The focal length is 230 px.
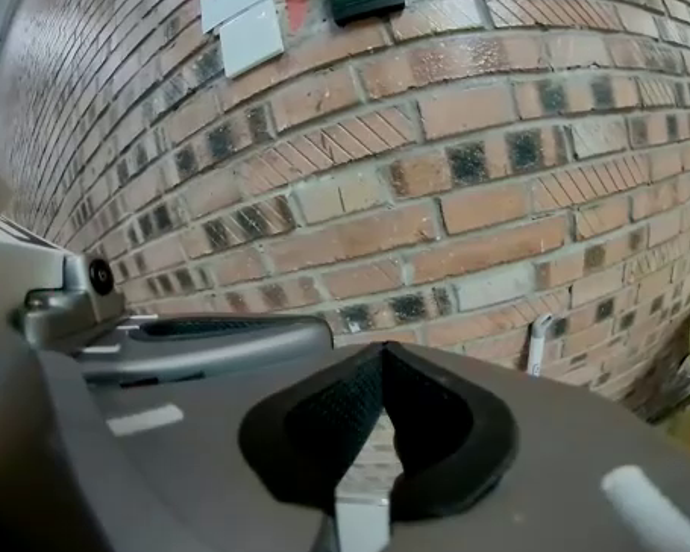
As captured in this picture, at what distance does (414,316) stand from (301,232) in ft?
0.664

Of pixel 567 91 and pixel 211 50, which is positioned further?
pixel 211 50

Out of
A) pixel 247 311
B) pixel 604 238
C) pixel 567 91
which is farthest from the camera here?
pixel 247 311

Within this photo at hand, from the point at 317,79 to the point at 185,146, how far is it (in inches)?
9.10

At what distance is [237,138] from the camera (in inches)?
10.69

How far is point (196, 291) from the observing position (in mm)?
420

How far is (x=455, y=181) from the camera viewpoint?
0.763ft

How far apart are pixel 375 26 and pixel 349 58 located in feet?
0.169

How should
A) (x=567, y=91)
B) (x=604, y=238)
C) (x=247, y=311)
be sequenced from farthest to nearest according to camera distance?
(x=247, y=311) → (x=604, y=238) → (x=567, y=91)

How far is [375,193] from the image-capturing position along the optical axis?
264 millimetres

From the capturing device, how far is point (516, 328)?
1.007 ft

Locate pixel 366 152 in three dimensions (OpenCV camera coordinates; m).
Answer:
(0.021, -0.144, 0.242)

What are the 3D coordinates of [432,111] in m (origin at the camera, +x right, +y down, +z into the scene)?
(0.094, -0.185, 0.202)

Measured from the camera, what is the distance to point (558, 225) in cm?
22.0

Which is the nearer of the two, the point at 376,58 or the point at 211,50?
the point at 376,58

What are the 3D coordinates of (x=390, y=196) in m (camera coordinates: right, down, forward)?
(0.053, -0.096, 0.261)

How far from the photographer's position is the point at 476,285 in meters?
0.288

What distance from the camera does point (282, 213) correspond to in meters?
0.304

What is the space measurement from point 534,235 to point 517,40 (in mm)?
259

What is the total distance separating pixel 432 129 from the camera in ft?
0.694

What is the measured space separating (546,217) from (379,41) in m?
0.311

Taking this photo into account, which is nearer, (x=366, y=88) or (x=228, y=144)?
(x=366, y=88)

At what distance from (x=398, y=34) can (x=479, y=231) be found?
26.6 cm
